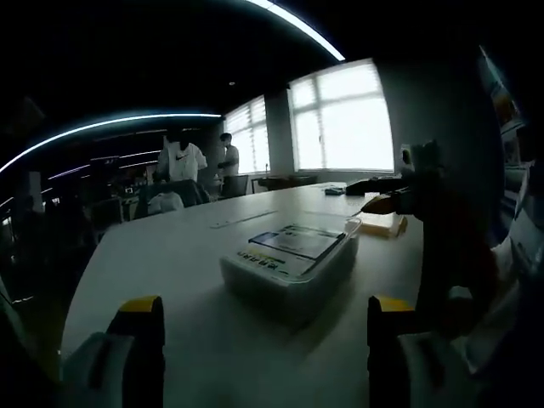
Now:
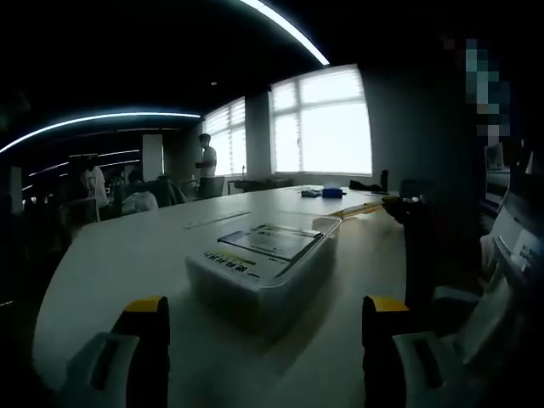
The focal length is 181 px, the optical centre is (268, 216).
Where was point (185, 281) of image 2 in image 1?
[219, 279]
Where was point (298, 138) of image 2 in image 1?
[320, 134]
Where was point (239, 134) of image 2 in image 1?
[260, 132]
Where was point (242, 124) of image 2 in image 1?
[263, 122]
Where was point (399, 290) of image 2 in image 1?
[413, 288]
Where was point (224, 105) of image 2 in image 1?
[244, 104]
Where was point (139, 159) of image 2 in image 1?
[161, 159]
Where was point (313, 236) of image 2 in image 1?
[336, 237]
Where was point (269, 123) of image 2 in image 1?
[289, 121]
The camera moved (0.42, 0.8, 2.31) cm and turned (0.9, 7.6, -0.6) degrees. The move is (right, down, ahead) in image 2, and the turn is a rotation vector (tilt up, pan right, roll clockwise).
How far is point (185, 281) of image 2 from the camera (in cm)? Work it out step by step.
Same point in image 1: (219, 279)
Lens distortion: too large to triangulate
Depth ≈ 25.3 cm
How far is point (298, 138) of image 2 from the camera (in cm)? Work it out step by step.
Same point in image 1: (320, 134)
Lens distortion: too large to triangulate
Depth ≈ 286.6 cm
